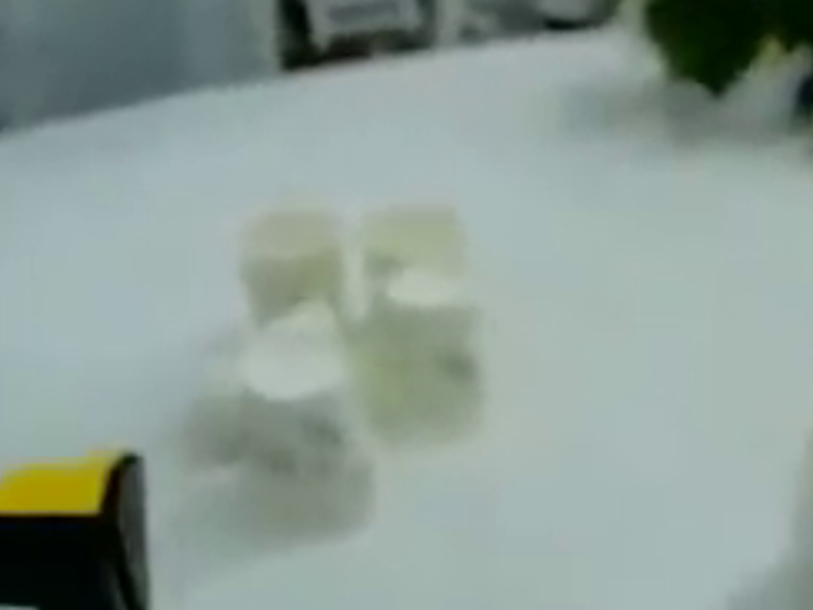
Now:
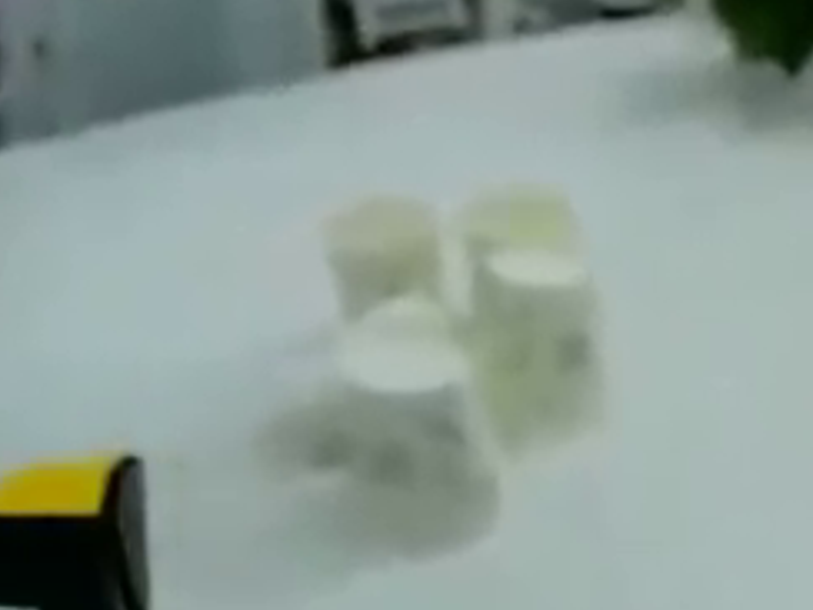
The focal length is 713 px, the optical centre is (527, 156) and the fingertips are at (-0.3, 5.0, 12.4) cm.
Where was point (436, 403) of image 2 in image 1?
[318, 411]
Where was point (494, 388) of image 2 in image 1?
[379, 394]
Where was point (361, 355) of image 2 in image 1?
[258, 363]
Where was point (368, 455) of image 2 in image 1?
[258, 455]
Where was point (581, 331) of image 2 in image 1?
[461, 348]
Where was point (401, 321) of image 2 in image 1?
[298, 330]
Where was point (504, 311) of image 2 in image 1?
[392, 325]
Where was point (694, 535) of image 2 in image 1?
[556, 537]
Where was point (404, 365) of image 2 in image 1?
[292, 374]
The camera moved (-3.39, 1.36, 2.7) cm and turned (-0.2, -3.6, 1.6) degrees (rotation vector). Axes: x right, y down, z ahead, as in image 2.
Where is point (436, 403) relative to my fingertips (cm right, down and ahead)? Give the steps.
In image 1: (318, 411)
Lens distortion: too large to triangulate
Depth: about 25.6 cm
Right of the camera: about -3.4 cm
Down from the camera: about 9.3 cm
From the fingertips = (right, down, depth) - fingertips = (-3.4, 9.3, 25.6) - (-0.3, 5.0, 12.4) = (-3.1, 4.3, 13.2) cm
Between the fingers? no
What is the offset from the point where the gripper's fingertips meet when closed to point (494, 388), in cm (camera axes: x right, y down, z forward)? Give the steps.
In image 1: (379, 394)
Lens distortion: too large to triangulate
Depth: about 34.3 cm
Right of the camera: about -1.6 cm
Down from the camera: about 11.6 cm
From the fingertips = (right, down, depth) - fingertips = (-1.6, 11.6, 34.3) - (-0.3, 5.0, 12.4) = (-1.3, 6.6, 21.9) cm
Between the fingers? no
